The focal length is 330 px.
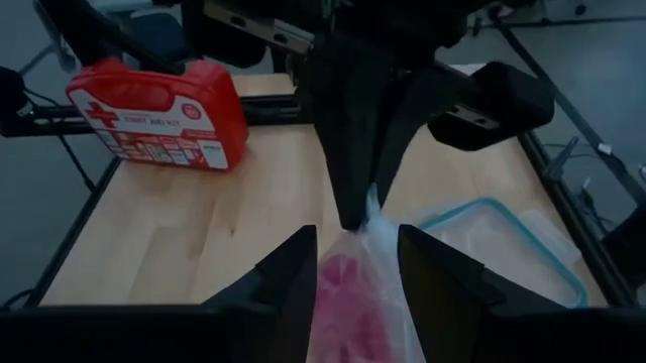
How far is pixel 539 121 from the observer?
170mm

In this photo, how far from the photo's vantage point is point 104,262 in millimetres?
465

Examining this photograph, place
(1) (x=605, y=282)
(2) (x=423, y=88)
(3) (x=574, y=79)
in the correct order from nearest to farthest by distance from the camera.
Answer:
(2) (x=423, y=88) → (1) (x=605, y=282) → (3) (x=574, y=79)

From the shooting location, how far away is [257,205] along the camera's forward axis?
51.8 centimetres

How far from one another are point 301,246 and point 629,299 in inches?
18.71

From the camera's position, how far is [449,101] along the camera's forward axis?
0.501 ft

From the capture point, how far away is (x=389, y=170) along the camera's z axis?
0.146m

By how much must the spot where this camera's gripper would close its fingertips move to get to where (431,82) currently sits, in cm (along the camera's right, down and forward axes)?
(3.7, -6.4, 3.8)

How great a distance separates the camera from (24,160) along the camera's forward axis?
1.598 metres

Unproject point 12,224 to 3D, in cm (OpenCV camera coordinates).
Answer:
(-129.9, 17.1, 134.6)

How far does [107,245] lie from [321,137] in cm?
46.6

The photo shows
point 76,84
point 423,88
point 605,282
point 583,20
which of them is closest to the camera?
point 423,88

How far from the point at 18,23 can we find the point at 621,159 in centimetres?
429.3

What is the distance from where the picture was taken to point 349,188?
14.1cm

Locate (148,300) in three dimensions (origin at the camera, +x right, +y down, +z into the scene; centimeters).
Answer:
(-23.1, 15.4, 42.4)

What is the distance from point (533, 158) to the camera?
53.9cm

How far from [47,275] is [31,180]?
4.657ft

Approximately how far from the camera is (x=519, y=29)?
275.4cm

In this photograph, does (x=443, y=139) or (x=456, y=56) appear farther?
(x=456, y=56)

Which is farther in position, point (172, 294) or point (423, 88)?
point (172, 294)

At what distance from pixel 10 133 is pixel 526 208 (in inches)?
37.94

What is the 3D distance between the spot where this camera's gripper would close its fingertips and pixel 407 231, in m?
0.017

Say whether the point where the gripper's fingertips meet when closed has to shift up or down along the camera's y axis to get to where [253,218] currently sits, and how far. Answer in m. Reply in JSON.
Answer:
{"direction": "down", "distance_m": 0.035}

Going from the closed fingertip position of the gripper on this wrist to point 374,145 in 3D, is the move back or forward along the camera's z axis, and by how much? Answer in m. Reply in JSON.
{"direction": "forward", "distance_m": 0.038}

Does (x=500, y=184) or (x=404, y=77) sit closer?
(x=404, y=77)

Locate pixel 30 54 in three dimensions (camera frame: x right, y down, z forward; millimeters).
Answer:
(-2119, -921, 2332)
